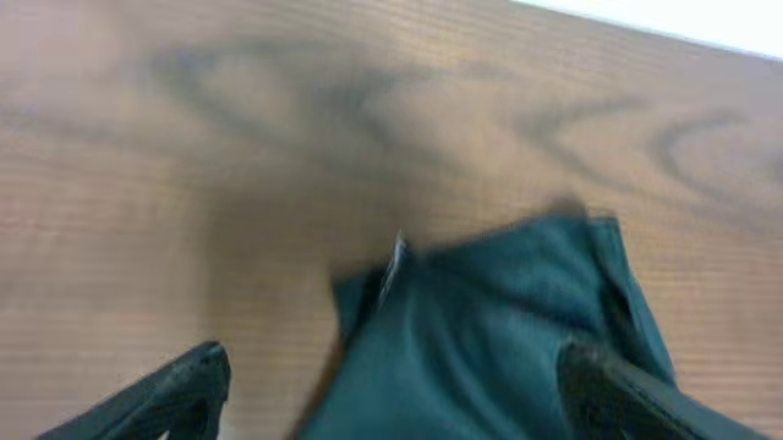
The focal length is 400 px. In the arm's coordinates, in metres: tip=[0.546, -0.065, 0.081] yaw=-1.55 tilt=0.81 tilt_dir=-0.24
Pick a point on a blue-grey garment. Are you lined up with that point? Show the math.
Blue-grey garment: pixel (463, 318)
Where the gripper would land if lowered vertically: (339, 357)
Error right in the image ≈ 0.059 m
Error up in the image ≈ 0.018 m
Image right, in the arm's axes = (cos(yaw), sin(yaw)) = (cos(-1.55), sin(-1.55)) = (0.021, -1.000)
Image up, in the arm's axes = (-sin(yaw), cos(yaw)) = (1.000, 0.021)
Move = error right × image right + error up × image up = 0.059 × (0.021, -1.000) + 0.018 × (1.000, 0.021) = (0.019, -0.059) m
New position = tip + move = (0.546, -0.065) + (0.019, -0.059) = (0.565, -0.124) m
Length of the move = √(0.019² + (-0.059)²) = 0.062 m
Lined up (within 0.02 m)? 0.062 ≥ 0.02, so no
